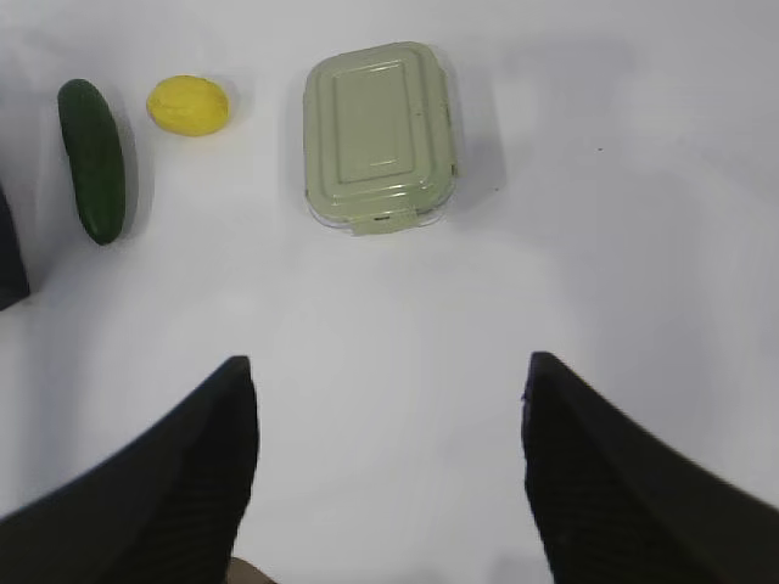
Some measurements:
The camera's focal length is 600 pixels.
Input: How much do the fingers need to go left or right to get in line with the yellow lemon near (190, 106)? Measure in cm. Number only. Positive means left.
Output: 15.2
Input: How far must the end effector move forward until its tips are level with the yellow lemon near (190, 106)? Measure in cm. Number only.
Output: 40.7
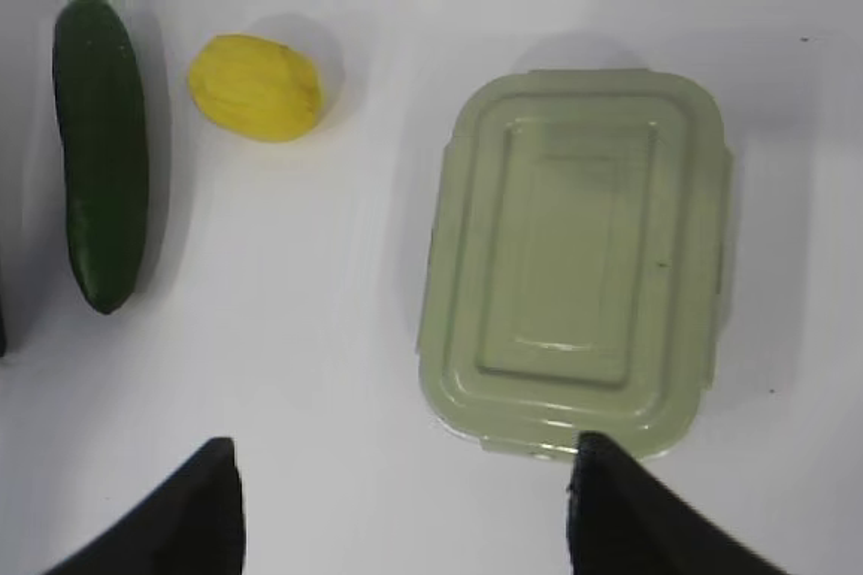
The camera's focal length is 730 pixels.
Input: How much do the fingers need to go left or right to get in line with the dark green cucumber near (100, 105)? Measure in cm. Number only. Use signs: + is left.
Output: 15.0
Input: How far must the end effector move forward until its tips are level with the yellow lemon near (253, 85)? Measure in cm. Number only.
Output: 27.2
